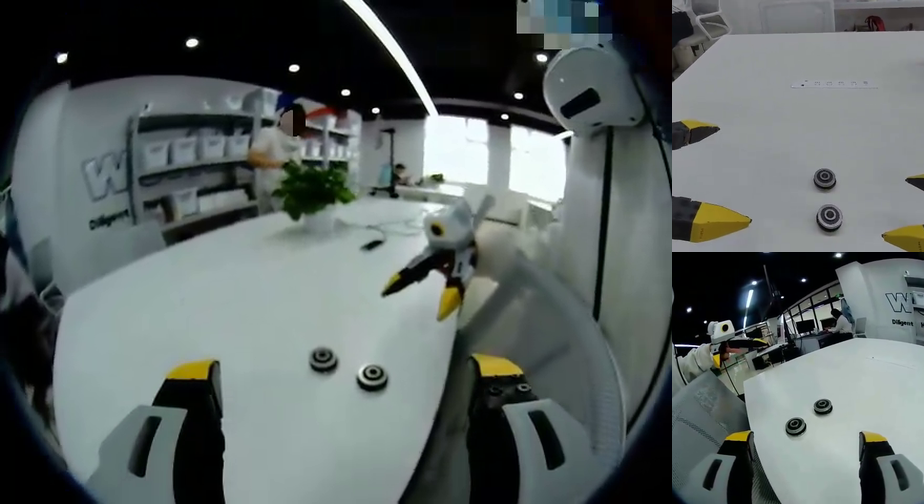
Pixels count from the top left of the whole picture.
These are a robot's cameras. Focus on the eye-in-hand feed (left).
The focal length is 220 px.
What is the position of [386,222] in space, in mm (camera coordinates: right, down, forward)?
(239, -176, 1124)

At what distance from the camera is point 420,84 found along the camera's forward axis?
8.474ft

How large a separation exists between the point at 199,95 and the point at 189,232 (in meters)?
1.83

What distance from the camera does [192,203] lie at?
77.73 inches

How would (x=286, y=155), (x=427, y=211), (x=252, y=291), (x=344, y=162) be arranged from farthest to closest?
(x=344, y=162) > (x=286, y=155) > (x=427, y=211) > (x=252, y=291)

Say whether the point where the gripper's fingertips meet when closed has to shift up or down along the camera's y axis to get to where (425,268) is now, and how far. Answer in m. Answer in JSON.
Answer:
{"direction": "up", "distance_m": 0.040}

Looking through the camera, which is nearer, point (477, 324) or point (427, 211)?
point (477, 324)

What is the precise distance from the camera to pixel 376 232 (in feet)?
3.19

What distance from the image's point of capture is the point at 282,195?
0.88 metres

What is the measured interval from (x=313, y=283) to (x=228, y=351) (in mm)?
281

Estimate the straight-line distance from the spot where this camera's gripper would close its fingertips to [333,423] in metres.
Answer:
0.18

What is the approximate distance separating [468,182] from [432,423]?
5.47 m

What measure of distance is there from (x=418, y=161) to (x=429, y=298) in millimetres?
5269

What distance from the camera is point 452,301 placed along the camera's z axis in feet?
0.93

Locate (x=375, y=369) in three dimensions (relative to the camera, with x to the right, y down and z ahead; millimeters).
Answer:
(49, 158, 286)

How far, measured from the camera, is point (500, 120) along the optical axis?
347.5cm

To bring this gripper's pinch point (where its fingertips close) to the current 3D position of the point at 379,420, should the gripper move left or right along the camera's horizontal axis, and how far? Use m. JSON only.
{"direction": "right", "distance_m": 0.046}

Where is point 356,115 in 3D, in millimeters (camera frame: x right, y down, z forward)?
(365, -3244, 4349)

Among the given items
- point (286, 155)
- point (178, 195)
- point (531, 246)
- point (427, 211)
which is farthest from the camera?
point (178, 195)

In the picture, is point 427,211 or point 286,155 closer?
point 427,211

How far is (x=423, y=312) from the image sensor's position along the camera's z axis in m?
0.44

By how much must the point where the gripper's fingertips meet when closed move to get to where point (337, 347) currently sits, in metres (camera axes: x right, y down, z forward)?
(-0.008, 0.092, 0.239)

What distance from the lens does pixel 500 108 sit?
2.99 m

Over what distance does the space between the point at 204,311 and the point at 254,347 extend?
187 millimetres

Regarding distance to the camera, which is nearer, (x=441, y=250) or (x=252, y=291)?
(x=441, y=250)

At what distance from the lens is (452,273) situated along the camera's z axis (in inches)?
12.28

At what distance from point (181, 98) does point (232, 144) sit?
114.3 cm
